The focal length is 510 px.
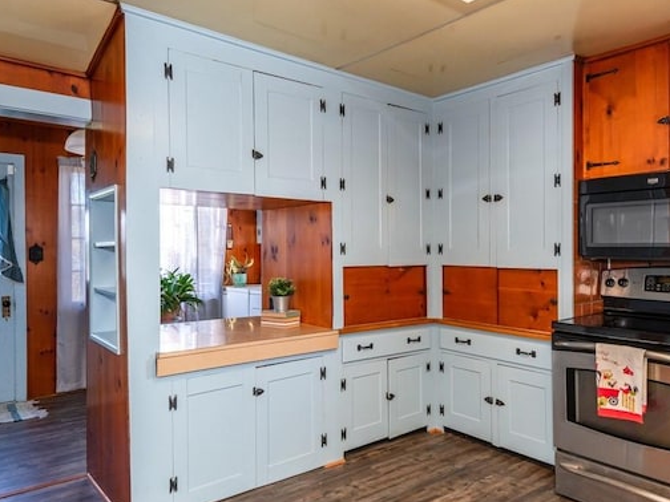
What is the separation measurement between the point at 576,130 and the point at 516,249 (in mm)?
790

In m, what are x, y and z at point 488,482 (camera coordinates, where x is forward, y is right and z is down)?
(2.85, 0.88, 1.33)

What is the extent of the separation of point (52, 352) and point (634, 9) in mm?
5297

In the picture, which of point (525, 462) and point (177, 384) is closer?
point (177, 384)

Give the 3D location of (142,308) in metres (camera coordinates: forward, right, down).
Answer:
(2.50, -0.91, 0.28)

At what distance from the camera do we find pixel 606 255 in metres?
2.80

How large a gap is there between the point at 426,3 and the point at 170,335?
7.31 feet

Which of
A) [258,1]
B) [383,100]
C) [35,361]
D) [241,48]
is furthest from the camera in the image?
[35,361]

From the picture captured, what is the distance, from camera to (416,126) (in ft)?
12.2

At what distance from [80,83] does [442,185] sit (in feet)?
7.92

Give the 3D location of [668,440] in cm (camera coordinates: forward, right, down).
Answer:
(227, 156, 89)

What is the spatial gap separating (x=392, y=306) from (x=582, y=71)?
1.92 m

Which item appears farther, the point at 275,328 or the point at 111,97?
the point at 275,328

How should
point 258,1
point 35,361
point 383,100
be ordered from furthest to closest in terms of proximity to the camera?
point 35,361
point 383,100
point 258,1

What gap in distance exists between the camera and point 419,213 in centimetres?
371

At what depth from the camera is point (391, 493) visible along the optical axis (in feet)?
9.07

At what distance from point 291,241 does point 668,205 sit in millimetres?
2294

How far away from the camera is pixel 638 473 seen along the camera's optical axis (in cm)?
236

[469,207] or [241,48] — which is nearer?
[241,48]

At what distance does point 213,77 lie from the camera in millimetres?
2745

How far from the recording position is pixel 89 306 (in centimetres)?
310

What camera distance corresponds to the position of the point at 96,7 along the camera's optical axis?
2.43 meters

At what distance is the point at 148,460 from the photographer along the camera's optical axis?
2487 millimetres
